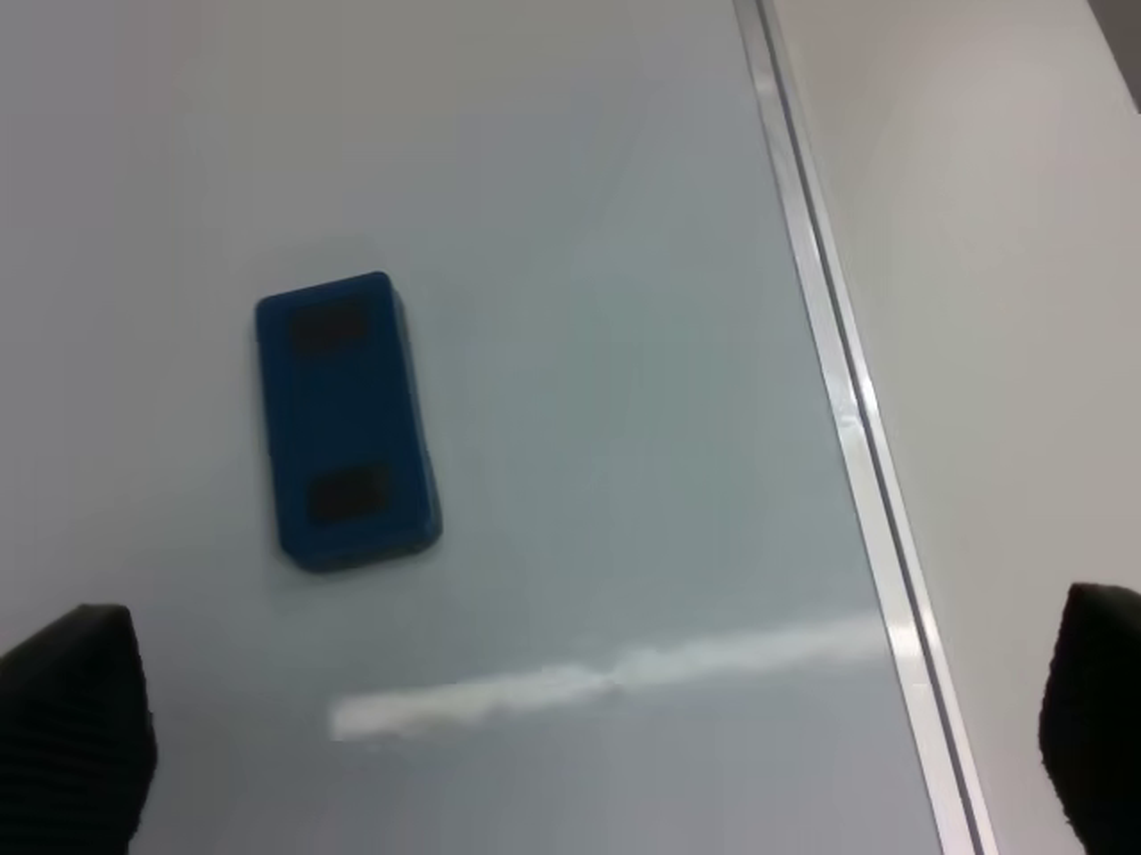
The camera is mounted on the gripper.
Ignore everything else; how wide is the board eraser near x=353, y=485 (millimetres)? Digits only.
56
